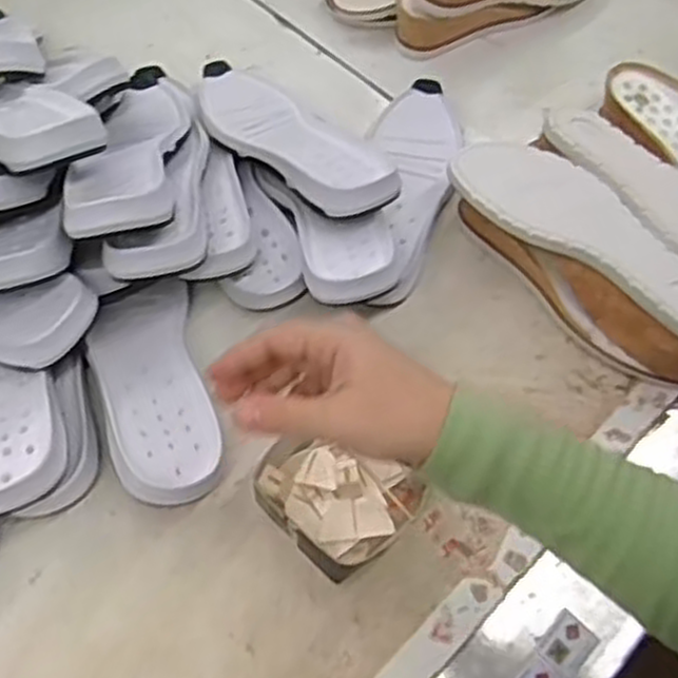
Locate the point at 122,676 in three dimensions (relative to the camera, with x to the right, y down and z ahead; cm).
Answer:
(-14.0, 21.6, 56.0)

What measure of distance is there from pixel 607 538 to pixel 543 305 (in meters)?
0.313

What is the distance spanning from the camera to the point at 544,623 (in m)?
0.593

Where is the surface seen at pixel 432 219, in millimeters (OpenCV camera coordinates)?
(82, -104, 713)

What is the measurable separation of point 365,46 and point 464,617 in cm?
56.6

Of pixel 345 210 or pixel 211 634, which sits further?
pixel 345 210

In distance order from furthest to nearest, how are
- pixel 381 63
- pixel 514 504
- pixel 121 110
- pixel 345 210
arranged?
pixel 381 63, pixel 121 110, pixel 345 210, pixel 514 504

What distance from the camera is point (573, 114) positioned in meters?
0.718

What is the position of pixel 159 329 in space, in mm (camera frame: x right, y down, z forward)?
(-140, -8, 649)

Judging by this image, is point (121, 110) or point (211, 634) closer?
point (211, 634)

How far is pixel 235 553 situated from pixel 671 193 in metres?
0.451

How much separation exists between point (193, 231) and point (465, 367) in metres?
0.235

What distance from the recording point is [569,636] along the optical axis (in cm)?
59.1

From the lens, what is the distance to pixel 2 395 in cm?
59.4

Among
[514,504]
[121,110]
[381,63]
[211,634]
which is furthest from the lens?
[381,63]

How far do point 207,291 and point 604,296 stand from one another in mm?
323

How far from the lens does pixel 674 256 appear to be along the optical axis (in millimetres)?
650

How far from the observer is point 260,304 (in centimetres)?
67.4

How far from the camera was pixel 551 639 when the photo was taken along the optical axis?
590 mm

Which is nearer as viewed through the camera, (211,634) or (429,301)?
(211,634)

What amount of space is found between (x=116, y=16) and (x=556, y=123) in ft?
1.585

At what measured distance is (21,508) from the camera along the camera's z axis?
22.82 inches

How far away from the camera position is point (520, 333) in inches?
27.12
